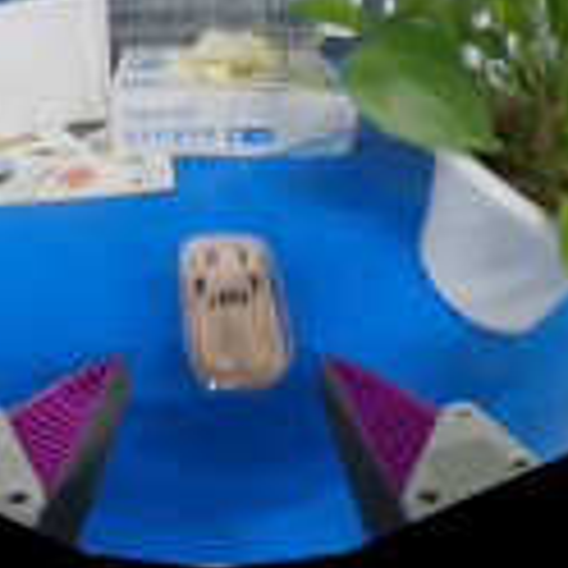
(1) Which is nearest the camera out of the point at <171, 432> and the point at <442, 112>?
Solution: the point at <442, 112>
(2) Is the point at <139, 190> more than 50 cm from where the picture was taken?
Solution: no
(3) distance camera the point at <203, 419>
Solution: about 19.4 cm
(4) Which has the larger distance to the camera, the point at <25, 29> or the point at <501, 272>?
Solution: the point at <25, 29>
